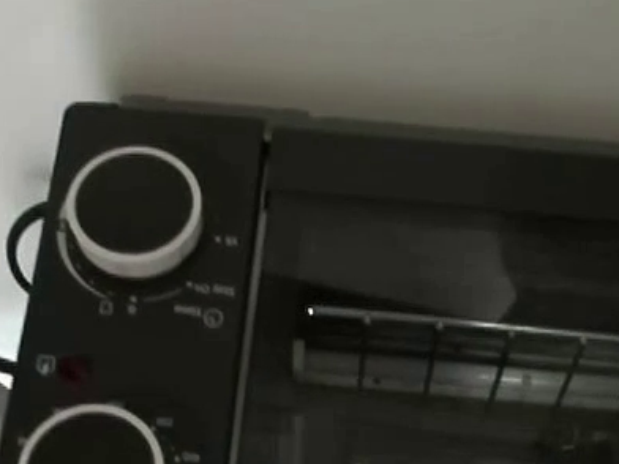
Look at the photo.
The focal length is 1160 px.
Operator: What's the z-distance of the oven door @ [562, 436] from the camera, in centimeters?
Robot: 39.6 cm
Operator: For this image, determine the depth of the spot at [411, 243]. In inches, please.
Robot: 15.4 in
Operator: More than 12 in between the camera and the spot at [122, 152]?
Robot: yes
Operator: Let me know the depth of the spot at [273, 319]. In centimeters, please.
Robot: 38.3 cm
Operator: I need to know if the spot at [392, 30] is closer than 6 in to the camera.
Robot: no
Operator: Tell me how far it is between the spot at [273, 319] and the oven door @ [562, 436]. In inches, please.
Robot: 4.3 in
